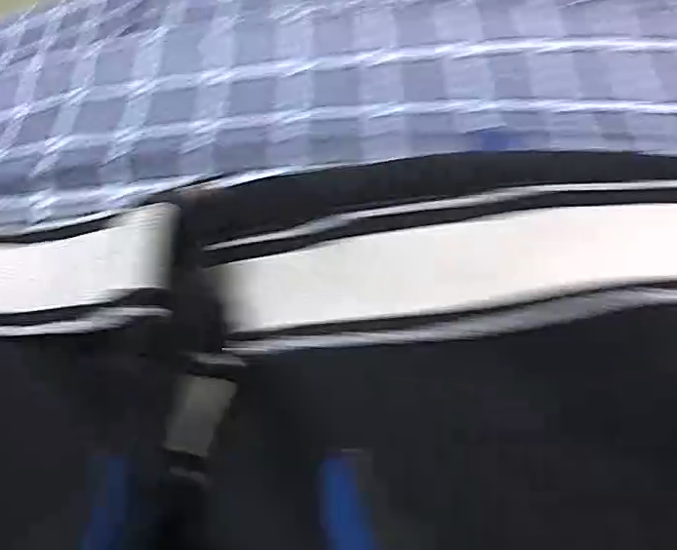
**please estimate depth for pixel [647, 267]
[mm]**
168

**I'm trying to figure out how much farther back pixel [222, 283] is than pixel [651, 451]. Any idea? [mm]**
63

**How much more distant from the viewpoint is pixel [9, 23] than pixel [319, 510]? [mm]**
306

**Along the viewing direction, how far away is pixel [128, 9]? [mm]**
414

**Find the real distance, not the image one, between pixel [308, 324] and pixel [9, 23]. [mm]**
464

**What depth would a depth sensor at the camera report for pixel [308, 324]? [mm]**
190

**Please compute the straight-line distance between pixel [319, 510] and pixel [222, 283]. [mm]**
88

